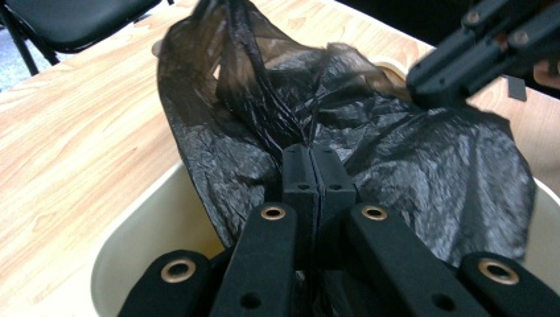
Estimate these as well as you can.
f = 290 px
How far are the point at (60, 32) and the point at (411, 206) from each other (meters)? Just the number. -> 0.882
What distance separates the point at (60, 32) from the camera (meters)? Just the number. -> 0.686
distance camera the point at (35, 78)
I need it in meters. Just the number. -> 0.357
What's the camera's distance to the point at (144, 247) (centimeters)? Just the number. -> 12.9
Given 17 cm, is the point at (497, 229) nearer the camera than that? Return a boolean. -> true
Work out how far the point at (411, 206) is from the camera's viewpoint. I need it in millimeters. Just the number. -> 105
